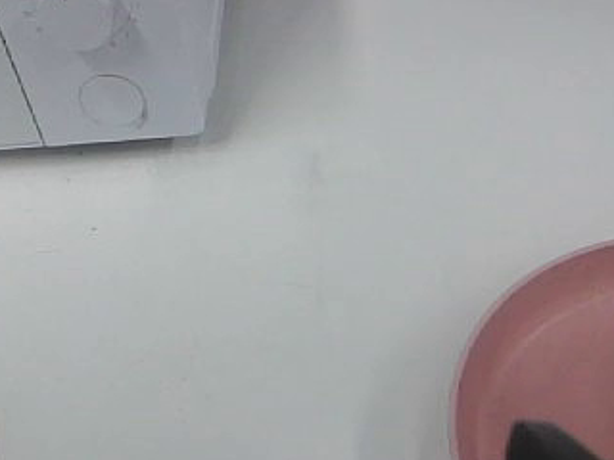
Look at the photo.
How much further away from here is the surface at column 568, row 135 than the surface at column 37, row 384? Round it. About 3 inches
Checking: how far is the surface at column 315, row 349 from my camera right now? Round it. About 17 inches
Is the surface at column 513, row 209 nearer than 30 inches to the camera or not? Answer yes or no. Yes
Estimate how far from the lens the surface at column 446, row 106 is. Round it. About 22 inches
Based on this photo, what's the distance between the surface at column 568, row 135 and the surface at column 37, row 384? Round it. About 12 inches
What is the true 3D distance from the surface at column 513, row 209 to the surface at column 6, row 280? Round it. About 10 inches
